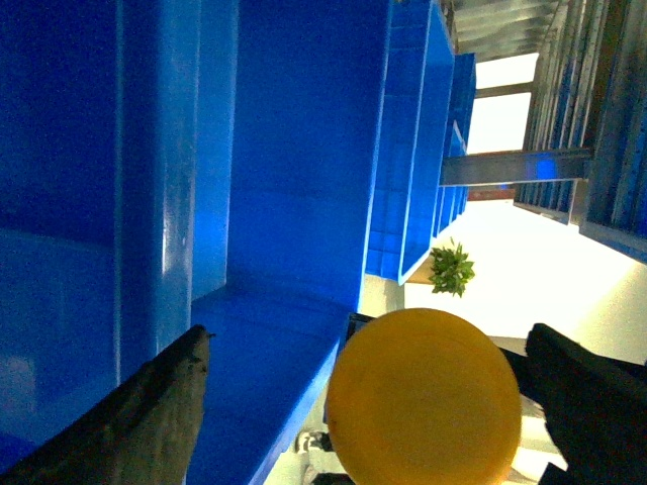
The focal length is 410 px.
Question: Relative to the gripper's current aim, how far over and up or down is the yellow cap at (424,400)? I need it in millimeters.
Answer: right: 16 millimeters, down: 12 millimeters

